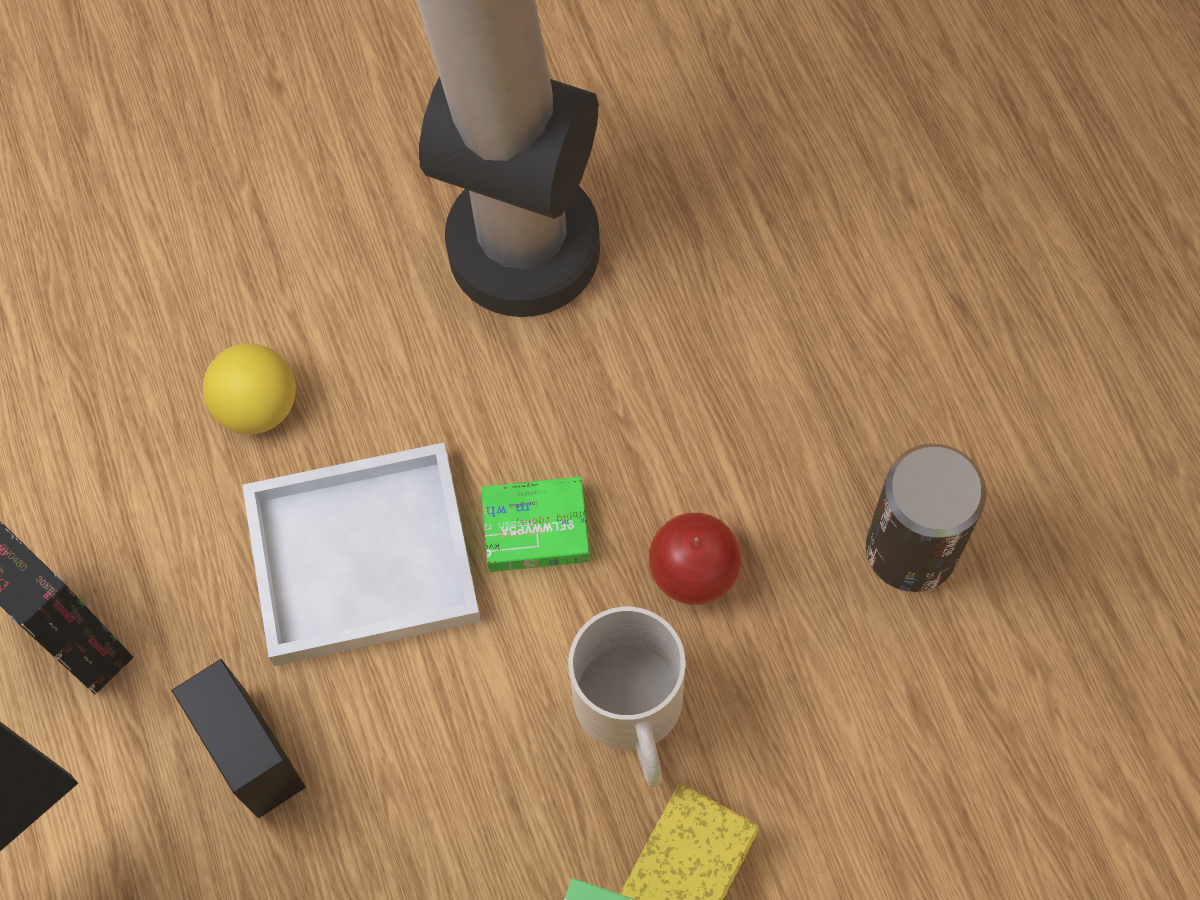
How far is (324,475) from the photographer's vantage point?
129.7cm

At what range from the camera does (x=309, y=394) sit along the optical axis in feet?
4.417

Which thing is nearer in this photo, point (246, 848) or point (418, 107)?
point (246, 848)

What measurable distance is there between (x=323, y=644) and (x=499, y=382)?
0.240 metres

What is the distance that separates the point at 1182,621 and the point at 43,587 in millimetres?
770

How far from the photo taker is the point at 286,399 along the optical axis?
51.16 inches

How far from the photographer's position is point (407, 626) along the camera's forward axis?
49.26 inches

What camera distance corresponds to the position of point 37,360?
136.2 centimetres

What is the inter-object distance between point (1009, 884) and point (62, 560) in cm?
70.1

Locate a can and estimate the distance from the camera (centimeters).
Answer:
[924, 517], 116.7 centimeters

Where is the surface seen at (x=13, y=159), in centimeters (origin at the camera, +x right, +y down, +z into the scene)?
(-46.7, -23.1, 143.2)

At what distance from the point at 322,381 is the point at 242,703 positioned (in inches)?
11.11

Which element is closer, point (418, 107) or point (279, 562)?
point (279, 562)

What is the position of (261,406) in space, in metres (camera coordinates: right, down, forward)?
(-0.242, -0.031, 1.285)

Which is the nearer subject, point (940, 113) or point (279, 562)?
point (279, 562)

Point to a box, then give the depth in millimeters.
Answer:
(238, 739), 1162 millimeters

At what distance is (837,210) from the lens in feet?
4.582

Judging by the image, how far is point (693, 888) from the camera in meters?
1.170

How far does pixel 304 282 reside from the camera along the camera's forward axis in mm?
1383
